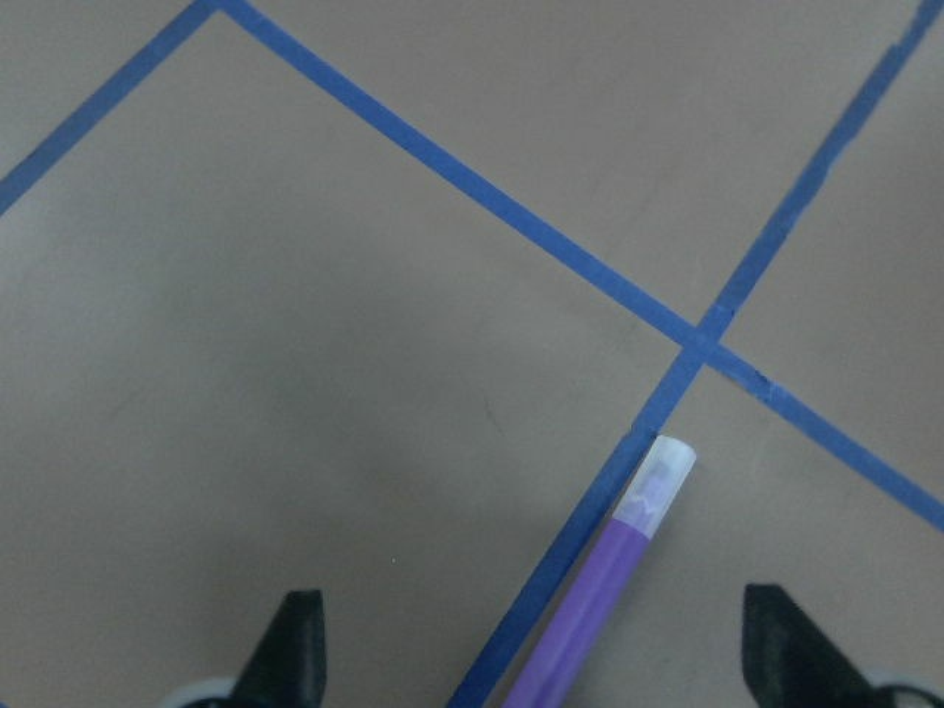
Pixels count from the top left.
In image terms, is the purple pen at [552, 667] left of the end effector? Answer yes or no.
no
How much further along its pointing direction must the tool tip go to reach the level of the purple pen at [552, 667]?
4.5 cm
